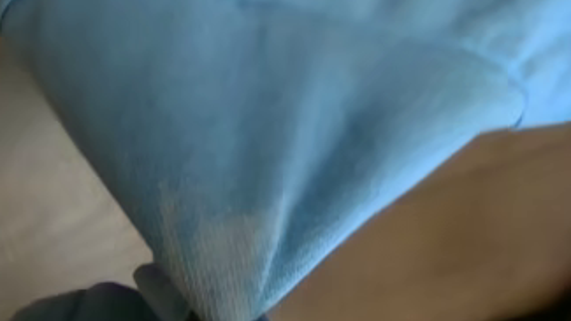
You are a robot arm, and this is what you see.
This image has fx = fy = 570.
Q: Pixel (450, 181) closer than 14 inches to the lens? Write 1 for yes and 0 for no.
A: 0
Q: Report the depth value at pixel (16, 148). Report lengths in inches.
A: Approximately 10.4 inches.
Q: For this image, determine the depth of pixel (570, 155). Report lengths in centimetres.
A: About 49.4 centimetres from the camera.
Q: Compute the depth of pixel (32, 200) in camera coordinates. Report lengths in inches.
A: 11.1 inches, roughly.
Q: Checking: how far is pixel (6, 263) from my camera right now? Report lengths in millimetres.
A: Depth: 292 millimetres.
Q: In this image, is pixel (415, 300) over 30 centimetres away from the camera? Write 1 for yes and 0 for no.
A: 1
